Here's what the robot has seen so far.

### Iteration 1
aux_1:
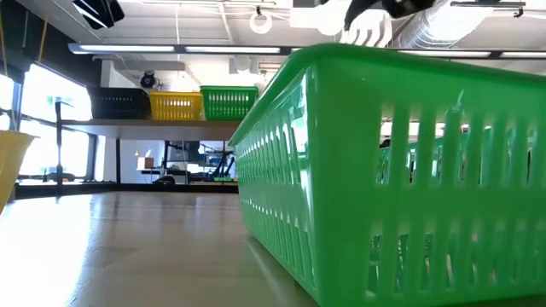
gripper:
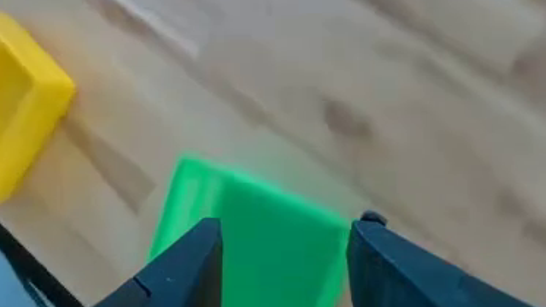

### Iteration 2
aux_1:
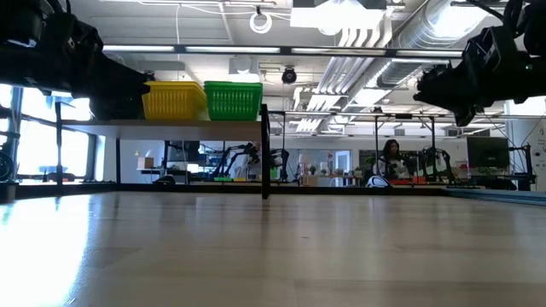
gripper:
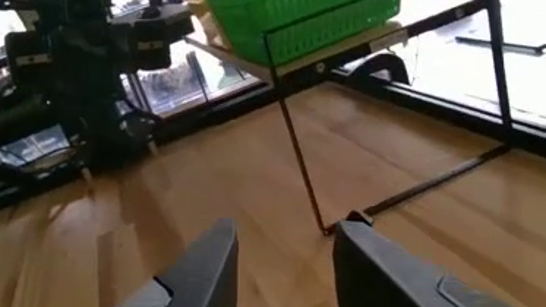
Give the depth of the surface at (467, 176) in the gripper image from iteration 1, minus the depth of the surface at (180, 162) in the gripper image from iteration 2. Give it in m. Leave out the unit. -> -0.388
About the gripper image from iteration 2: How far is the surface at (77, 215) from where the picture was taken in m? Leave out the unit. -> 0.596
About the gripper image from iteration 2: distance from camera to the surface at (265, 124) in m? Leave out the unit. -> 0.713
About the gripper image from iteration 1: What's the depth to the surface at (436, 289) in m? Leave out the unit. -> 0.073
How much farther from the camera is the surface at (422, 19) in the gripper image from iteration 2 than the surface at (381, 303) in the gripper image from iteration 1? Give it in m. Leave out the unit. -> 0.305
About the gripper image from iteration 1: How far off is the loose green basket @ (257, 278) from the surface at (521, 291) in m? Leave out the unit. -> 0.157
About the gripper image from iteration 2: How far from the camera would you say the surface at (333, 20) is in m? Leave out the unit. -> 0.373
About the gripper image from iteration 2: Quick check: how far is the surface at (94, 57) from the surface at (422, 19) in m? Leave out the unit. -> 0.378
